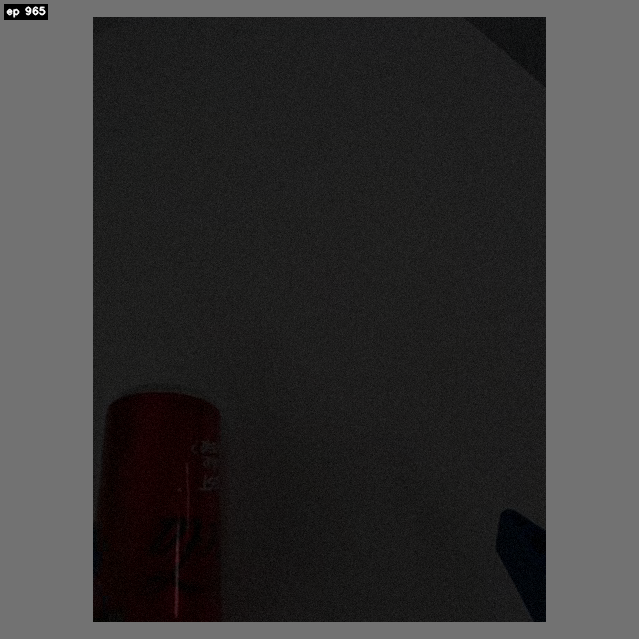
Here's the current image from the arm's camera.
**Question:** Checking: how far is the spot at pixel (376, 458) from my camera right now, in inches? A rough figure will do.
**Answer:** 10 in

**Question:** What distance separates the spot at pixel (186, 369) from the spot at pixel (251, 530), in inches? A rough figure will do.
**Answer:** 4 in

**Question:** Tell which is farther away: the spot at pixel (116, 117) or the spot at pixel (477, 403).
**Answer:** the spot at pixel (116, 117)

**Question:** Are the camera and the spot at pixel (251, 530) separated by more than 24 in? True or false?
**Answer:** false

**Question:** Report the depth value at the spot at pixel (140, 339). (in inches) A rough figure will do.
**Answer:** 12 in

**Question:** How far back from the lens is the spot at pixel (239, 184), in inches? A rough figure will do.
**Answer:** 14 in

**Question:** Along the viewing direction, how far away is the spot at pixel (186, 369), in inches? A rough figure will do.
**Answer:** 11 in

